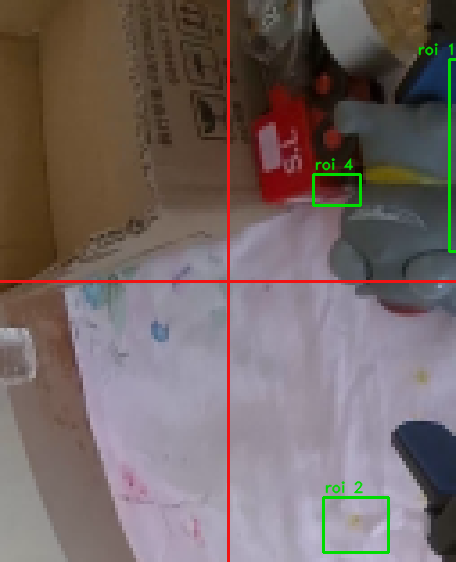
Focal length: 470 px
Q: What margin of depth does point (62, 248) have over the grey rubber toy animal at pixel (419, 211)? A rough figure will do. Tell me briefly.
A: About 24 centimetres.
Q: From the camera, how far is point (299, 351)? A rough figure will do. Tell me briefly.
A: Roughly 21 centimetres.
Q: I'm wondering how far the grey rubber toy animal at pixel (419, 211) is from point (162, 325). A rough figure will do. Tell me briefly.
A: Somewhere around 20 centimetres.
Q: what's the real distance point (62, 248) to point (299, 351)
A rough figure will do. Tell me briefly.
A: Somewhere around 23 centimetres.
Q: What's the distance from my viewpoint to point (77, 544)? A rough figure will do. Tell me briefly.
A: 52 centimetres, roughly.
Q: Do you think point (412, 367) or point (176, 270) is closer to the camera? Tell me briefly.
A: Point (412, 367) sits closer.
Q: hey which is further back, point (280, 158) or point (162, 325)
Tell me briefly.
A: Probably point (162, 325).
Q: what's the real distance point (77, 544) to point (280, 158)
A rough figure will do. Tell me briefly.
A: Straight line: 56 centimetres.
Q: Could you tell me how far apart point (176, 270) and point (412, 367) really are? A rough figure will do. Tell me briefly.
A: About 15 centimetres, straight-line.
